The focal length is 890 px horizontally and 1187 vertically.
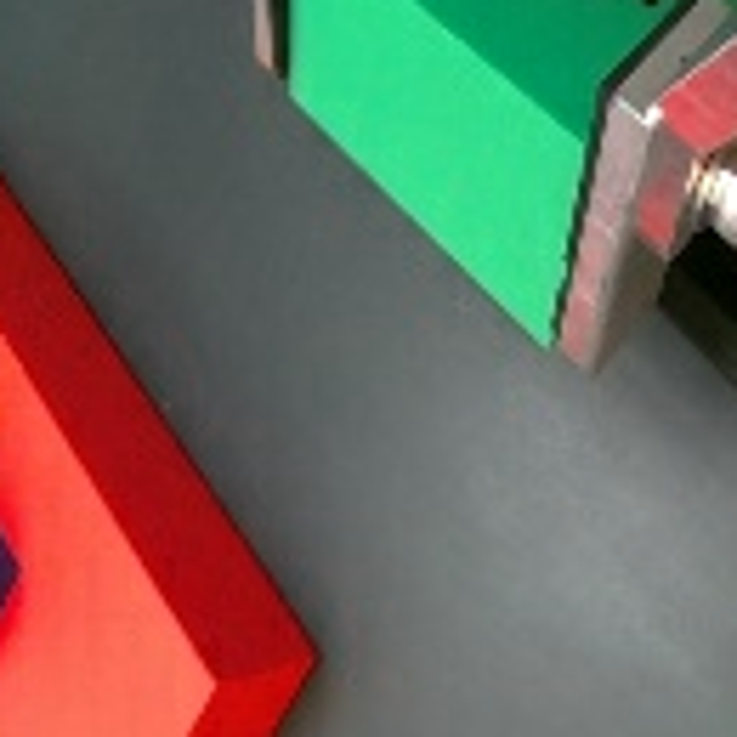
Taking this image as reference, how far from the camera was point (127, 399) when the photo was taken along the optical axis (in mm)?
290

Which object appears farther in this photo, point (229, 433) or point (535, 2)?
point (229, 433)

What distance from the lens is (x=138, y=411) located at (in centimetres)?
29.0

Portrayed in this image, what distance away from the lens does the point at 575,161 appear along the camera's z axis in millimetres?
130

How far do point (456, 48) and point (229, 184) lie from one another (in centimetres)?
16.8

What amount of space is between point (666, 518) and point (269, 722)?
0.12 metres

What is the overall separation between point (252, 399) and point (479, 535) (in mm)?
82

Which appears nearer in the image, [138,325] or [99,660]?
[99,660]

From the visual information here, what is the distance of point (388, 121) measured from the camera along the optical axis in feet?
0.52

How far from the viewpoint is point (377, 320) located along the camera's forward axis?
268 millimetres

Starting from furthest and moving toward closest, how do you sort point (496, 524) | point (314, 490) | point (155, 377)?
point (155, 377) → point (314, 490) → point (496, 524)

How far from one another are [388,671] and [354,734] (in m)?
0.02

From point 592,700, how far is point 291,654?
0.08 meters

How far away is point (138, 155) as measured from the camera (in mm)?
316

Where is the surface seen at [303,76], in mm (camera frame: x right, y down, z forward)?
(-13, -42, 171)

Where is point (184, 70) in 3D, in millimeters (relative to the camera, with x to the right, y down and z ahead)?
(-64, -78, 309)

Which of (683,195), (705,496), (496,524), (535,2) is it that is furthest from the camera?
(496,524)

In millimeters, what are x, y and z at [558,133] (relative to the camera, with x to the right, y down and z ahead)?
(28, -26, 131)

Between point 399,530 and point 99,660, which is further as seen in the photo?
point 399,530

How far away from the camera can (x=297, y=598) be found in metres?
0.27

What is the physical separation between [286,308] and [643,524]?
11.9cm

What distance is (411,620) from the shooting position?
255 mm

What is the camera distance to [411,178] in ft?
0.52
